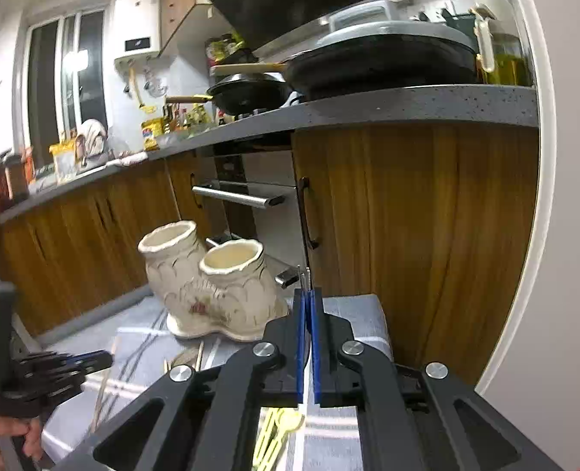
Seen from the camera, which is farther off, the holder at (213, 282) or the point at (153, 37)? The point at (153, 37)
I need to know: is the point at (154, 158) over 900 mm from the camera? Yes
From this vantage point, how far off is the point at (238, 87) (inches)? 35.8 in
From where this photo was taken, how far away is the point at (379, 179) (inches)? 14.8 in
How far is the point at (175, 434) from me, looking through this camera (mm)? 49 mm
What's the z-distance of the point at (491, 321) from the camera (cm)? 28.8 cm
